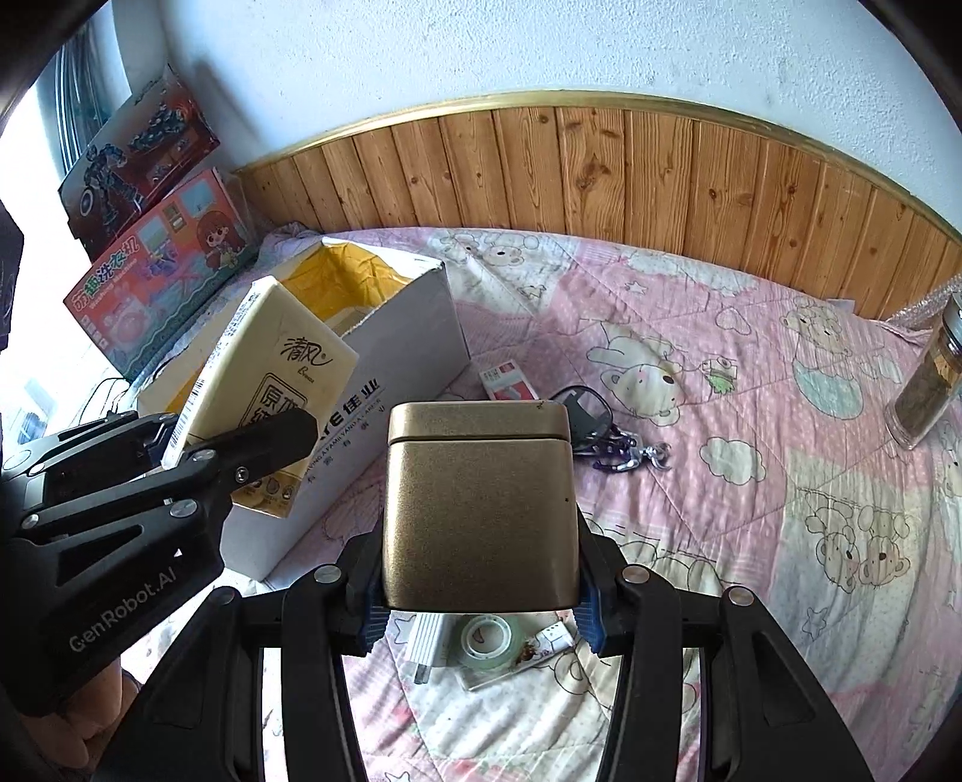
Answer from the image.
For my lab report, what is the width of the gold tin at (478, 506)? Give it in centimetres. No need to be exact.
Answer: Close to 4 cm.
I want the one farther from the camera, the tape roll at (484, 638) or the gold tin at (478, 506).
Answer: The farther one is the tape roll.
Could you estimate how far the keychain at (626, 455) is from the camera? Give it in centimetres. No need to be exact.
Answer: Estimated at 28 cm.
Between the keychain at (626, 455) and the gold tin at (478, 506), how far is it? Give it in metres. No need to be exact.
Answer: 0.23 m
